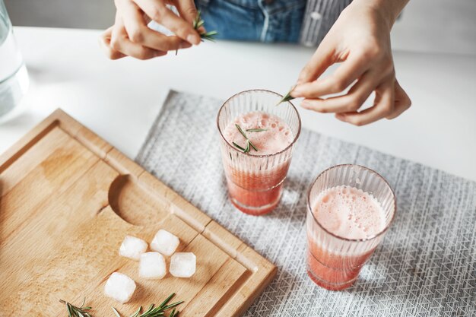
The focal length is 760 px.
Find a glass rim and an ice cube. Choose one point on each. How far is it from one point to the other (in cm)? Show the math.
Glass rim: pixel (342, 237), depth ≈ 68.3 cm
Ice cube: pixel (119, 287), depth ≈ 73.7 cm
Difference in the image plane ≈ 21.5 cm
Depth difference = 73.7 - 68.3 = 5.4 cm
Total distance = √(difference in the image plane² + depth difference²) = √(21.5² + 5.4²) = 22.2 cm
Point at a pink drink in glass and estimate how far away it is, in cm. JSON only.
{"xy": [346, 223], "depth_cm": 71.4}
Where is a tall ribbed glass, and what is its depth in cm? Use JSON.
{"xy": [256, 169], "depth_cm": 74.8}
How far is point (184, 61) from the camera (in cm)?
94.4
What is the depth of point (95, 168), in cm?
82.7
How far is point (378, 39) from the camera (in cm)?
66.7
